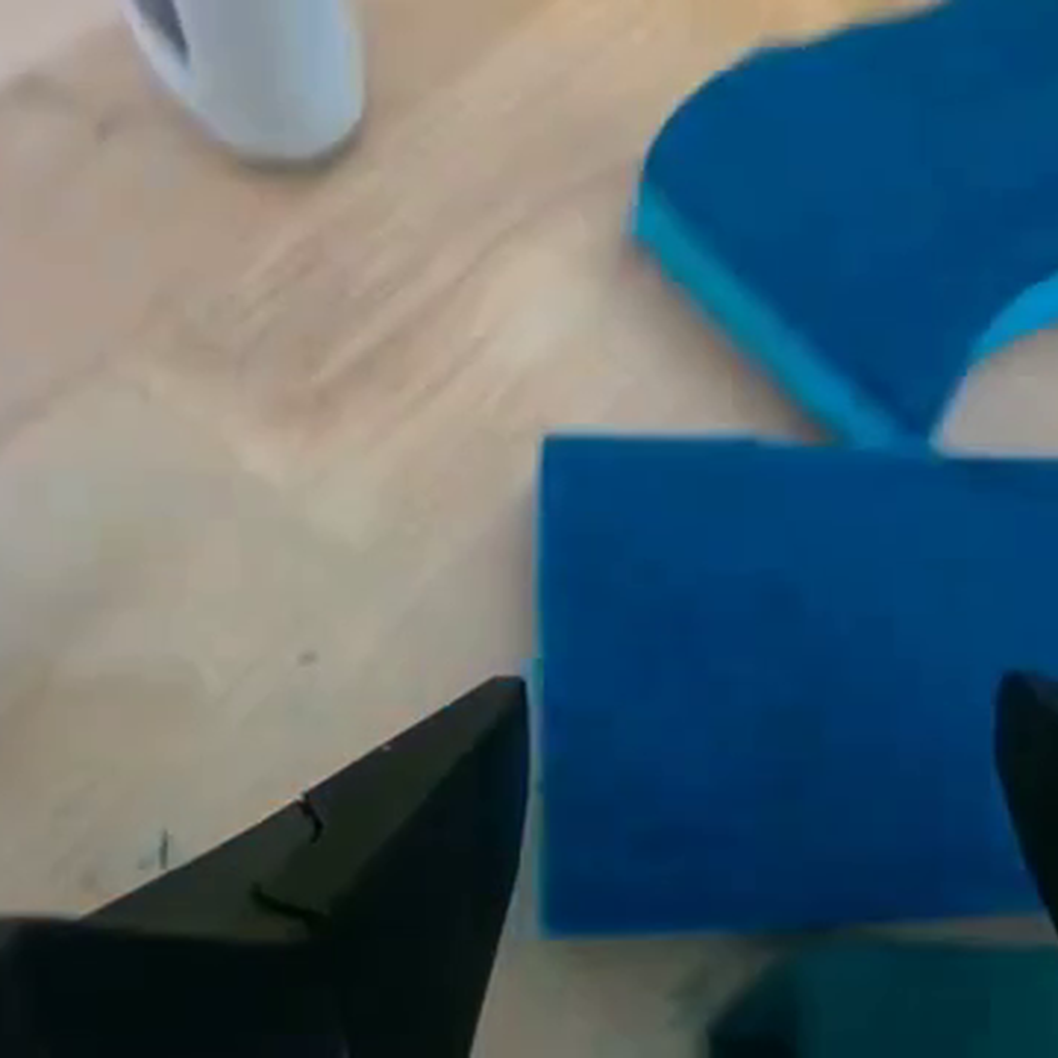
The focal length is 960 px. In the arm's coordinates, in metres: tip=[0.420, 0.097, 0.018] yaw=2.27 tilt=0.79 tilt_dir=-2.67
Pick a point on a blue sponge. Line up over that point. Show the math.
Blue sponge: at (800, 598)
Spot straight below the gripper: (735, 722)
Error right in the image ≈ 0.009 m
Error up in the image ≈ 0.017 m
Image right, in the arm's axes = (cos(yaw), sin(yaw)) = (cos(2.27), sin(2.27)) = (-0.644, 0.765)
Image up, in the arm's axes = (-sin(yaw), cos(yaw)) = (-0.765, -0.644)
Move = error right × image right + error up × image up = 0.009 × (-0.644, 0.765) + 0.017 × (-0.765, -0.644) = (-0.019, -0.004) m
Goal = tip + move = (0.420, 0.097) + (-0.019, -0.004) = (0.401, 0.093) m
Length of the move = √((-0.019)² + (-0.004)²) = 0.019 m
Lined up before the move (within 0.02 m)? 0.019 < 0.02, so yes
